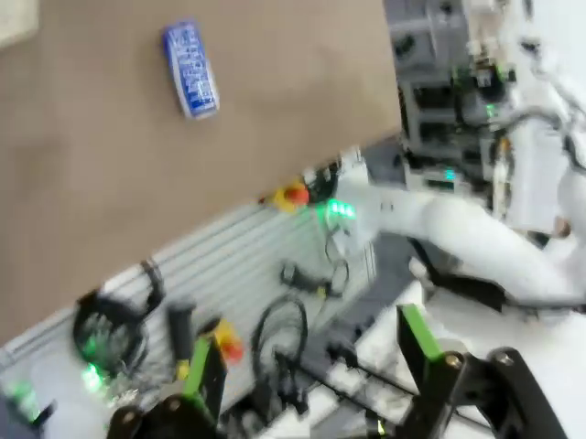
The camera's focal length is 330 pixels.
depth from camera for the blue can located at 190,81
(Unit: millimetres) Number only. 411
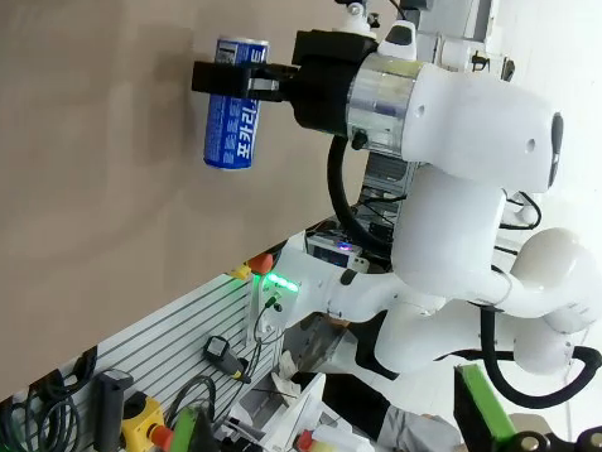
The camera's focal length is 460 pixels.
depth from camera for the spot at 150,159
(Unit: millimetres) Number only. 438
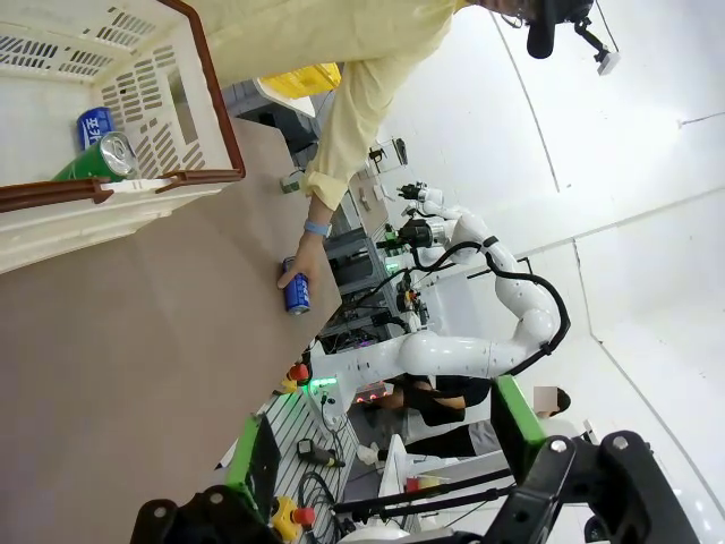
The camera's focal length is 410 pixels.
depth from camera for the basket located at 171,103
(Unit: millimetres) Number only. 455
